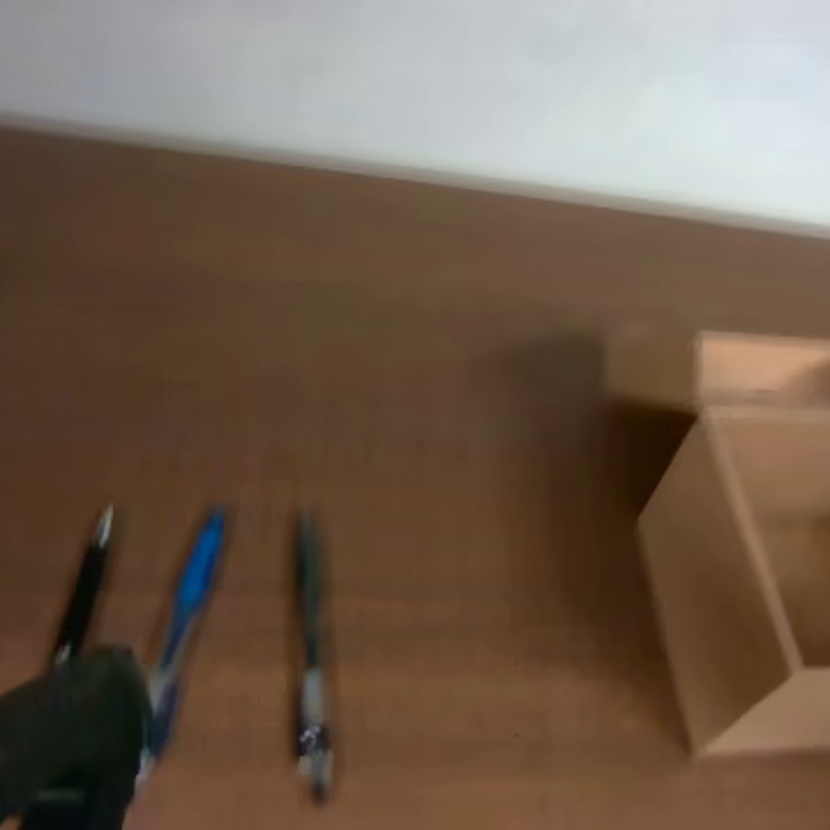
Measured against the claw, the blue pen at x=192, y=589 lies left.
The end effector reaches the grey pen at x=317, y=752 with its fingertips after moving 86 millimeters left, 194 millimeters down and 149 millimeters forward.
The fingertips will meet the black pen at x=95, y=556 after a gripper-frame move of 200 millimeters left, 141 millimeters down and 214 millimeters forward.
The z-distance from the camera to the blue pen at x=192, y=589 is 347 millimeters.
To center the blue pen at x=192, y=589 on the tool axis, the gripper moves 153 millimeters left and 152 millimeters down.
